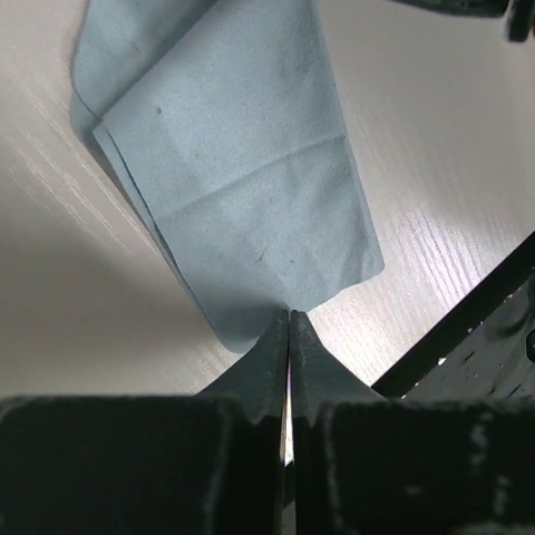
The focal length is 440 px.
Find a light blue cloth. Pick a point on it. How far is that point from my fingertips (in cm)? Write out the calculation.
Where the fingertips would meet: pixel (289, 322), depth ≈ 14.9 cm
Light blue cloth: pixel (220, 130), depth ≈ 12.3 cm
Forward = object depth − fingertip depth = 12.3 − 14.9 = -2.6 cm
Right of the fingertips ≈ -1.9 cm
Down from the fingertips ≈ -5.7 cm
Straight-line distance = √(forward² + right² + down²) = √((-2.6)² + (-1.9)² + (-5.7)²) = 6.5 cm
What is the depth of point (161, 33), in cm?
10.9
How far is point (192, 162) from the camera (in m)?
0.122
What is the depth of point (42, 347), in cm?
11.9
